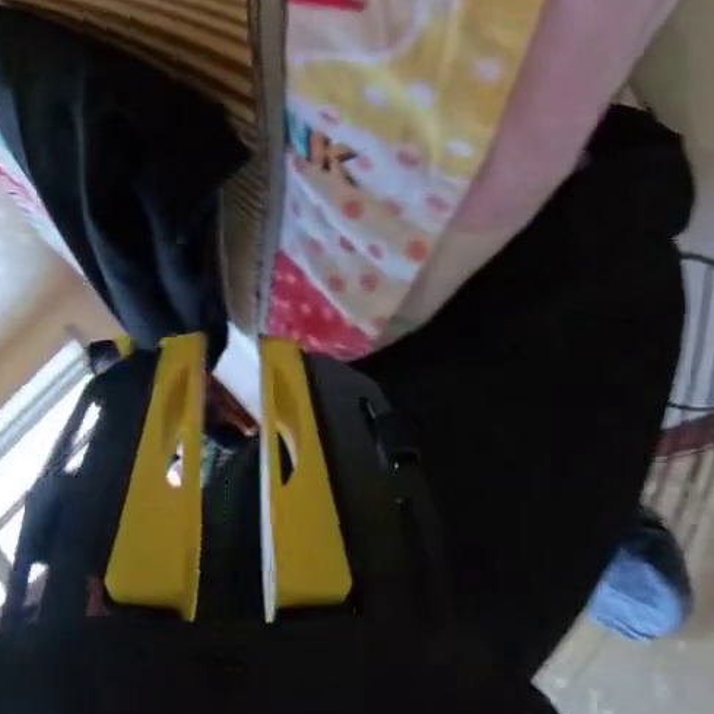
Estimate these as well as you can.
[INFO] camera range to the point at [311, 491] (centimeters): 7.6
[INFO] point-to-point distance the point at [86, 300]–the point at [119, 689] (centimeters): 191.2
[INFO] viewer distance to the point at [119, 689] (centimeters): 3.5
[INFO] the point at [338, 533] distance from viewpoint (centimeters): 7.0
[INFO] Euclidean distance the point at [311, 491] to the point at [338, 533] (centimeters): 1.0
